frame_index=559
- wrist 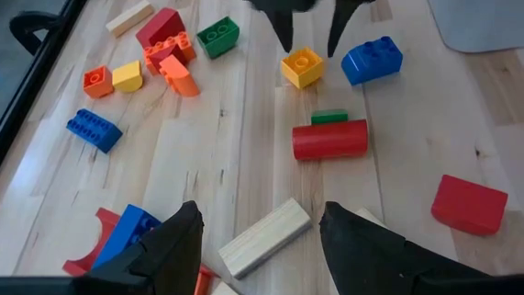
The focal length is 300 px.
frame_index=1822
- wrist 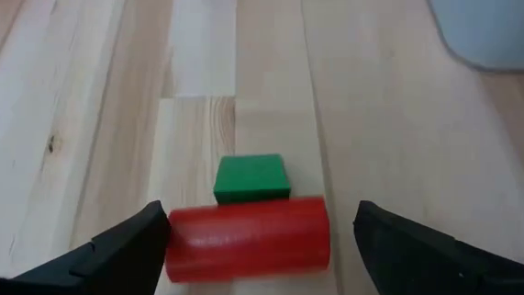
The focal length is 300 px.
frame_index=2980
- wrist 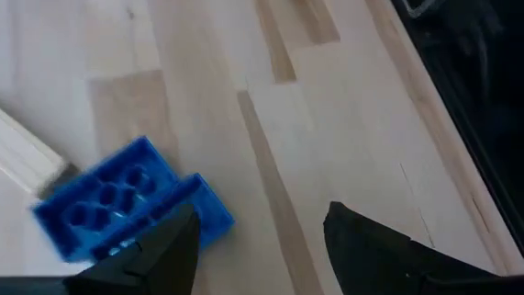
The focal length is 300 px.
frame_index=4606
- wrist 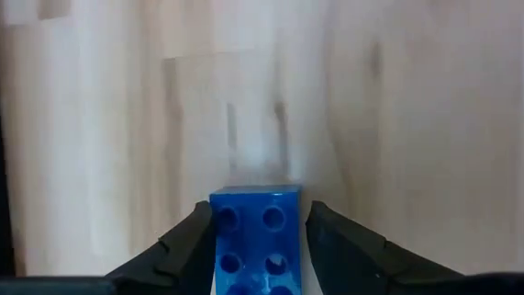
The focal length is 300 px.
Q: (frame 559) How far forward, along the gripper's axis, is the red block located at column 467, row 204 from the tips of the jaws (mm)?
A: 85 mm along the approach axis.
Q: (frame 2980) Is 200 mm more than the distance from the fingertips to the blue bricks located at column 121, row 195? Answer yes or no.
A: Yes.
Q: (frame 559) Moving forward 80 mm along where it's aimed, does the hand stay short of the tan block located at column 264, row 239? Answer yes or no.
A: Yes.
